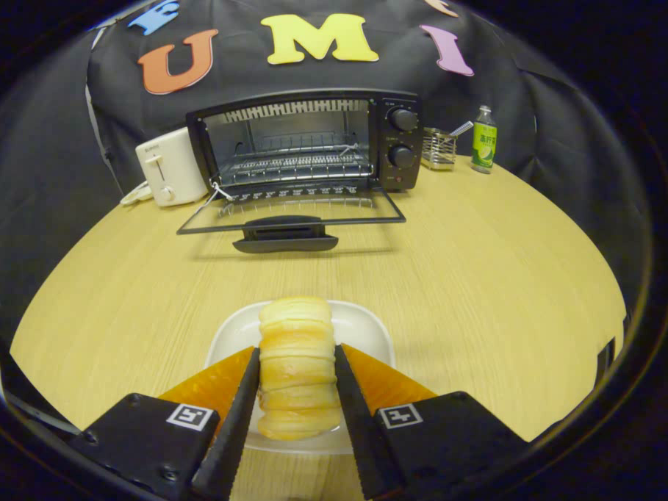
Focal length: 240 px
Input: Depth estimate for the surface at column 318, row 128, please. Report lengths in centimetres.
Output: ~46.7 cm
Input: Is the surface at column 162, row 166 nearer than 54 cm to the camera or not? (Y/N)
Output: Y
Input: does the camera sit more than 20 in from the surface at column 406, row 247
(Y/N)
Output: N
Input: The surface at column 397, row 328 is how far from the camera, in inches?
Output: ~7.2 in
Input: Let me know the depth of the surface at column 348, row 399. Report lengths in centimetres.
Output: ~8.4 cm
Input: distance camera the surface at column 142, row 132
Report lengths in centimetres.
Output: ~52.2 cm
